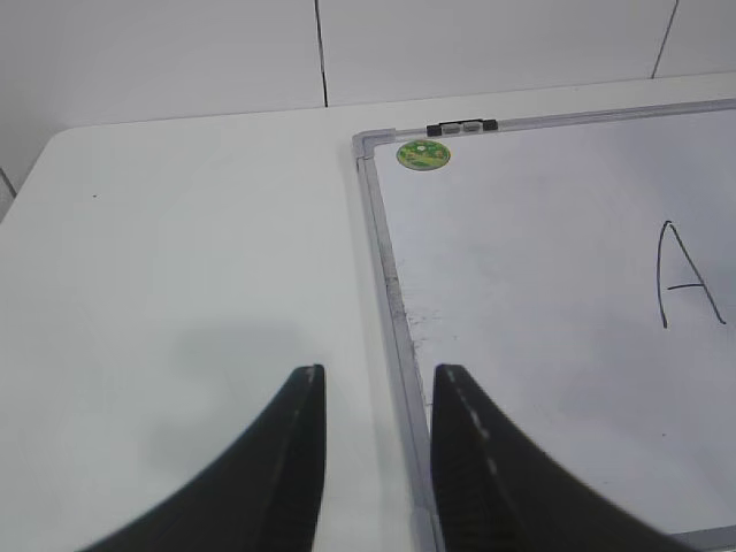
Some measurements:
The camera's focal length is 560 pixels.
How far back from the lens is pixel (82, 170)? I need it in millimetres. A rough figure will do. 575 millimetres
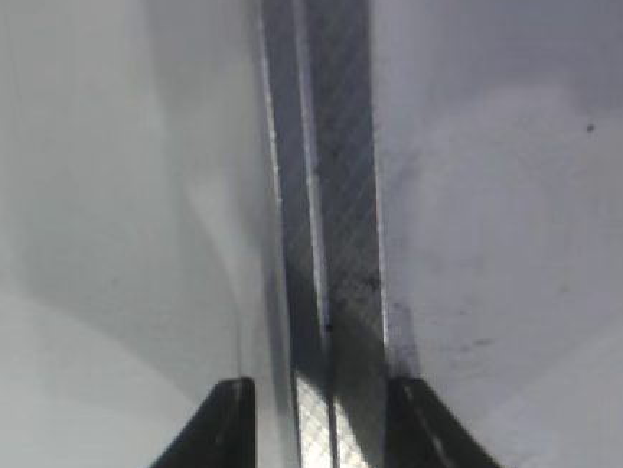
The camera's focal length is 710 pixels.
How far back from the lens is the frame rail at (332, 211)? I need it in millimetres. A rough figure will do. 121 millimetres
